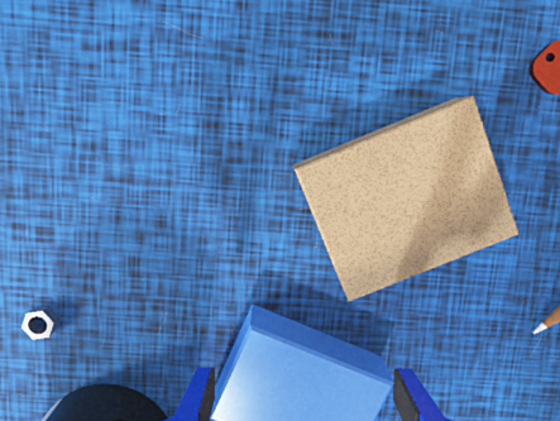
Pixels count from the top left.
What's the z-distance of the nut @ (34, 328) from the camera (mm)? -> 227mm
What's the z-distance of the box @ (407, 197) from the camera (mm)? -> 199mm
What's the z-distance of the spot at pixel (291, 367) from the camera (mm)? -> 207mm
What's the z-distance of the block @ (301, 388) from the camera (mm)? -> 209mm
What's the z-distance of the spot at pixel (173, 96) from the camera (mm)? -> 212mm
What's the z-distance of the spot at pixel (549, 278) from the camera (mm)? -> 231mm
